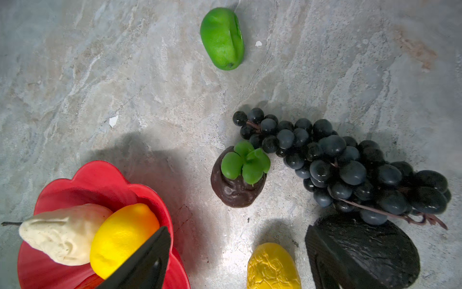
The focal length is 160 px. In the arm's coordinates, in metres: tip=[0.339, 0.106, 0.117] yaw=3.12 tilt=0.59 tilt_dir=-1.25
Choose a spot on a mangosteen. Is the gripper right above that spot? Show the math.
Mangosteen: pixel (234, 190)
Spot straight below the gripper: (250, 203)
Gap right in the picture ≈ -0.013 m
Gap up in the picture ≈ 0.013 m
Picture right, in the arm's axes = (cos(yaw), sin(yaw)) = (cos(3.12), sin(3.12)) = (-1.000, 0.022)
Picture up, in the arm's axes = (-sin(yaw), cos(yaw)) = (-0.022, -1.000)
Move = gap right × picture right + gap up × picture up = -0.013 × (-1.000, 0.022) + 0.013 × (-0.022, -1.000) = (0.013, -0.013) m
Goal = tip + move = (0.339, 0.106) + (0.013, -0.013) = (0.352, 0.093) m
Length of the move = √(0.013² + (-0.013)²) = 0.018 m
Lined up (within 0.02 m)? 0.018 < 0.02, so yes
